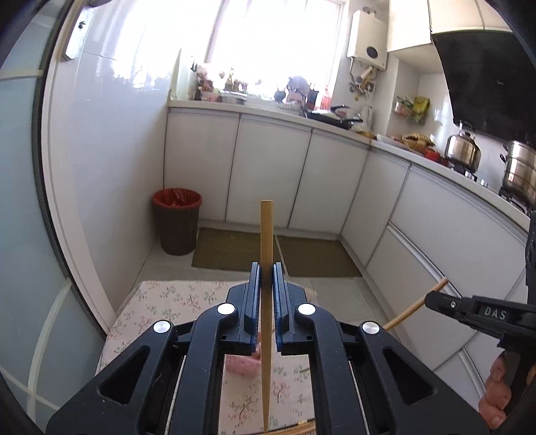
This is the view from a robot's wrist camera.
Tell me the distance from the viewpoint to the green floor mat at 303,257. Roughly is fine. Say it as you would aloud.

one hundred twenty-five centimetres

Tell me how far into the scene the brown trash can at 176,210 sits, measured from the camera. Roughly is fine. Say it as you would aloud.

eighty-nine centimetres

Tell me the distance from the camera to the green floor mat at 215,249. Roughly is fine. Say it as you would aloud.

one hundred sixteen centimetres

